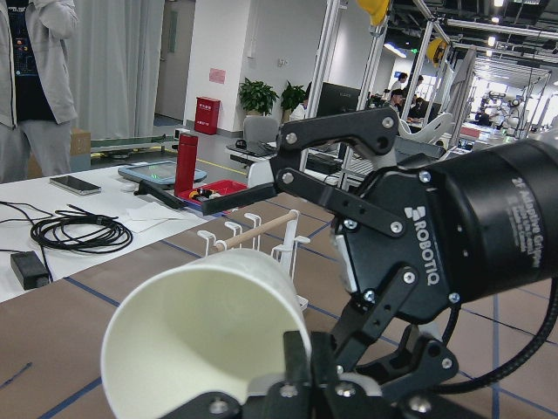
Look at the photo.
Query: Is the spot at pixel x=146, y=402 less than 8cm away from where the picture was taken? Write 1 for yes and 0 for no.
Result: 0
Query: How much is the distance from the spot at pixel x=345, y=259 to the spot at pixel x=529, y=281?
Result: 8.9cm.
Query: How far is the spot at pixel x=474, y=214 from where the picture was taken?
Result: 18.0cm.
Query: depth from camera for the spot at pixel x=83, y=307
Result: 64.7cm.
